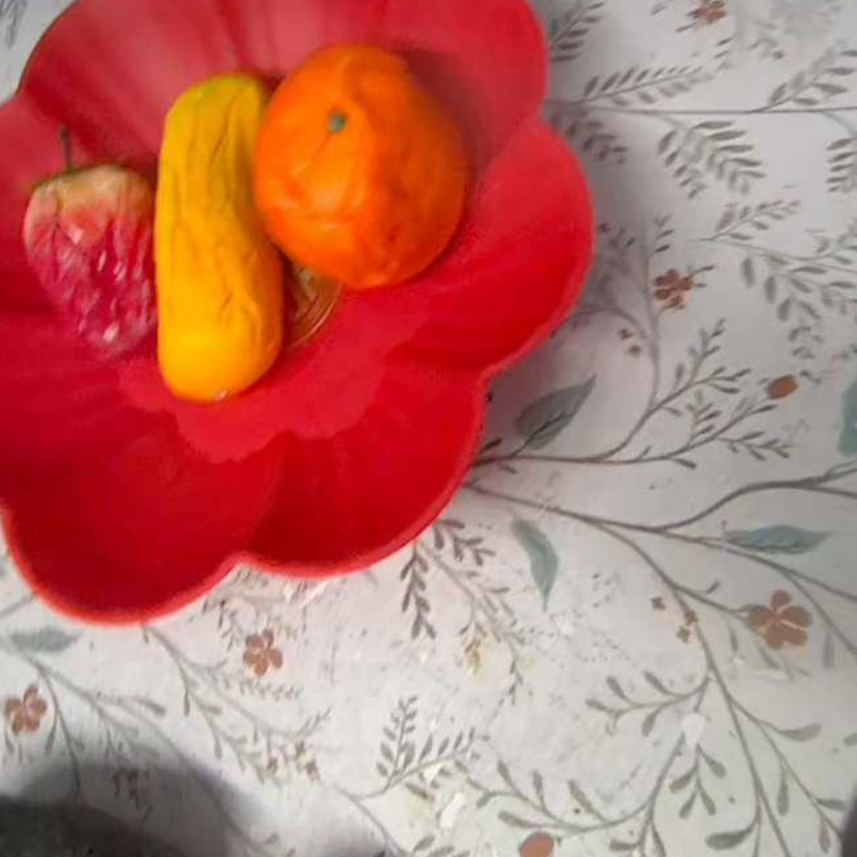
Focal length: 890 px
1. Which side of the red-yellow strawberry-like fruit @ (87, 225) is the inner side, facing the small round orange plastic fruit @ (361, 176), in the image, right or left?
right
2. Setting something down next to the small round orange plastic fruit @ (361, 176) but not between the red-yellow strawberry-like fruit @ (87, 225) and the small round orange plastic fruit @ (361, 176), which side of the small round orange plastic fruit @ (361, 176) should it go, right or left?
right
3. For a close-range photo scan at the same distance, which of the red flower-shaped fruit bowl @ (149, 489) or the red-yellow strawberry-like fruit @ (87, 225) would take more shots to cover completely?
the red flower-shaped fruit bowl
